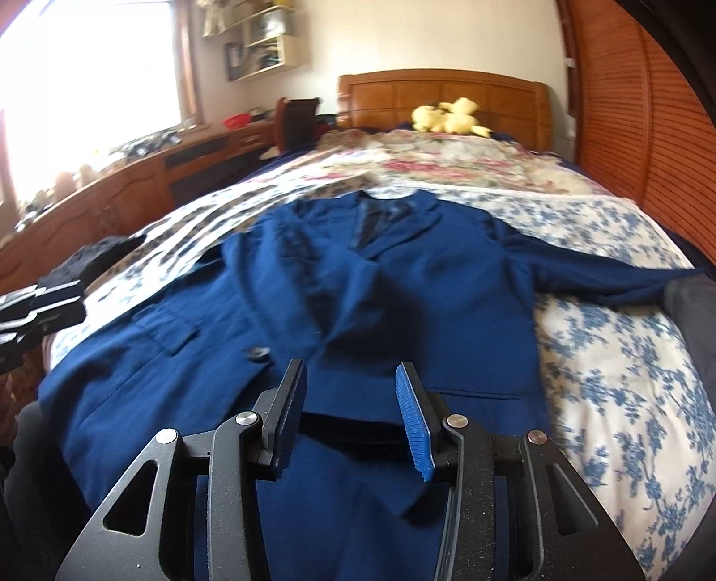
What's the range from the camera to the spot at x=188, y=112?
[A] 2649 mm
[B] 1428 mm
[B]
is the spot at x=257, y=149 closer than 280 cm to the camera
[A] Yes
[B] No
[A]
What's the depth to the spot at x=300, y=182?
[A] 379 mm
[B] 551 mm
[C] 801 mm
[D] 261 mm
[C]
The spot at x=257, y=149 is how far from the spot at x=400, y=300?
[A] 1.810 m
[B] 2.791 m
[A]
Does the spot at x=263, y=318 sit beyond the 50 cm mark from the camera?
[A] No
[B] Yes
[A]
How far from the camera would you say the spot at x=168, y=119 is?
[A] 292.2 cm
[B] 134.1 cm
[B]
